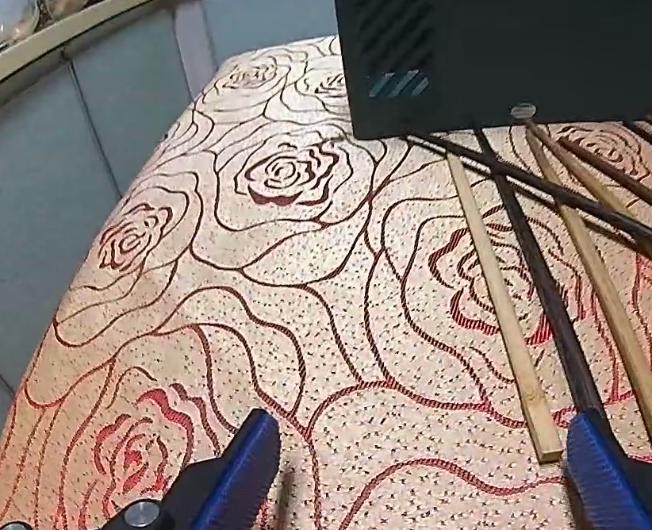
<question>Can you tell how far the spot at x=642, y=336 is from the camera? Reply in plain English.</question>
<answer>The camera sees the spot at x=642, y=336 at a depth of 14.1 cm.</answer>
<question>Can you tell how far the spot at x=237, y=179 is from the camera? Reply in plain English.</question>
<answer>The camera sees the spot at x=237, y=179 at a depth of 27.7 cm.</answer>
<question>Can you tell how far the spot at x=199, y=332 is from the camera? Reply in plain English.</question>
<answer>The camera sees the spot at x=199, y=332 at a depth of 18.5 cm.</answer>
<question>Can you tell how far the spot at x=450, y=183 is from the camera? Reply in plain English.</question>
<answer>The camera sees the spot at x=450, y=183 at a depth of 23.4 cm.</answer>
